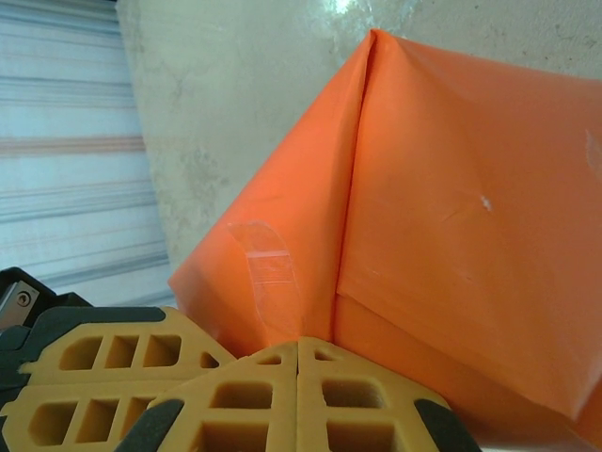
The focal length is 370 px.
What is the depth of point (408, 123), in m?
0.063
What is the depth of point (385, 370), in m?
0.075
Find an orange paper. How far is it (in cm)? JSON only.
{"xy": [417, 231], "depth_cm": 6.5}
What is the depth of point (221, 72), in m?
0.409
